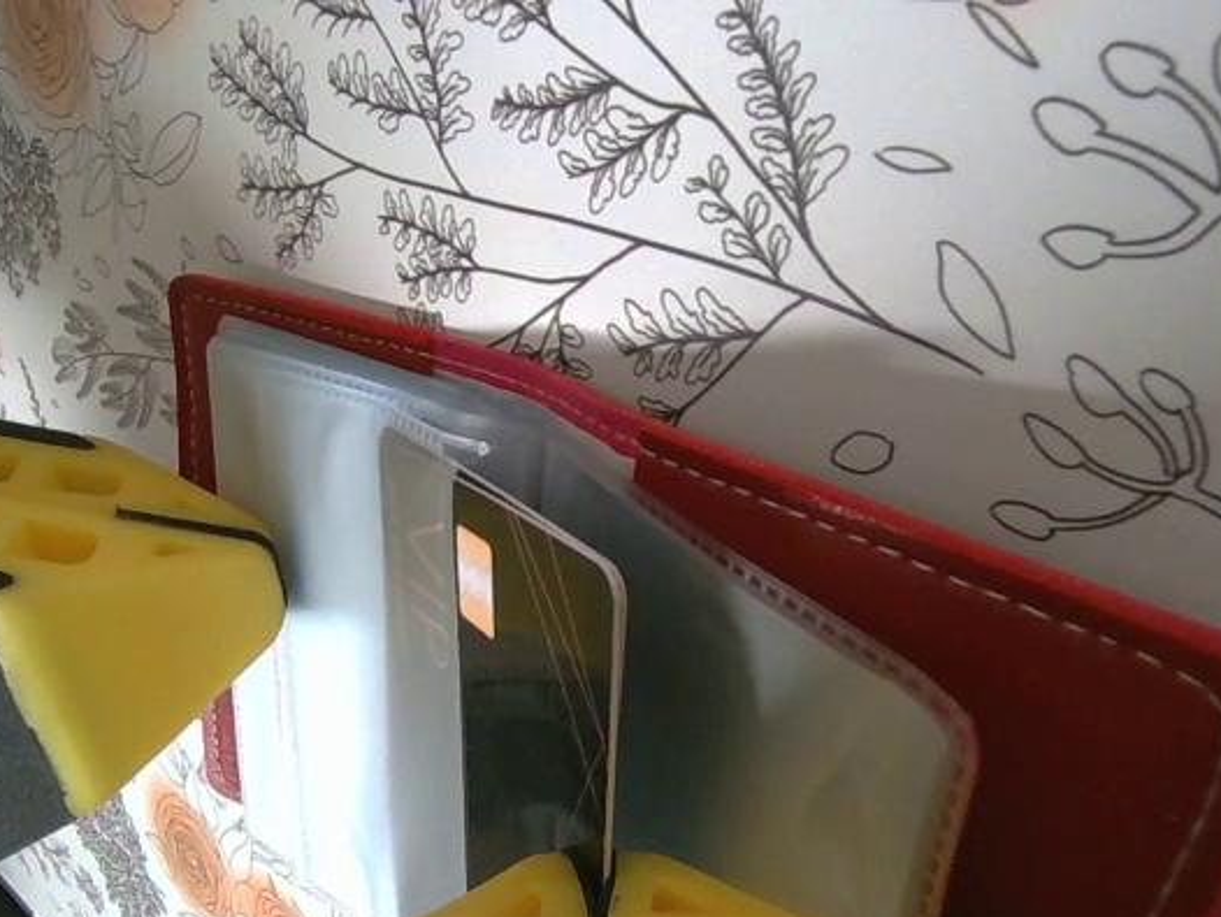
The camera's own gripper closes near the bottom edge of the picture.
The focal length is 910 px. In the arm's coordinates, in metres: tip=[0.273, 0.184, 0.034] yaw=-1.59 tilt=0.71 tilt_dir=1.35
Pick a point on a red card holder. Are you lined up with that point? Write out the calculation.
Red card holder: at (1143, 732)
Where the gripper would land if lowered straight down: (664, 846)
Gap right in the image ≈ 0.042 m
Gap up in the image ≈ 0.024 m
Image right, in the arm's axes = (cos(yaw), sin(yaw)) = (cos(-1.59), sin(-1.59)) = (-0.019, -1.000)
Image up, in the arm's axes = (-sin(yaw), cos(yaw)) = (1.000, -0.019)
Move = gap right · image right + gap up · image up = 0.042 · (-0.019, -1.000) + 0.024 · (1.000, -0.019) = (0.023, -0.042) m
Goal = tip + move = (0.273, 0.184) + (0.023, -0.042) = (0.296, 0.142) m
Distance to move = √(0.023² + (-0.042)²) = 0.048 m
Lined up (within 0.02 m)? 0.048 ≥ 0.02, so no
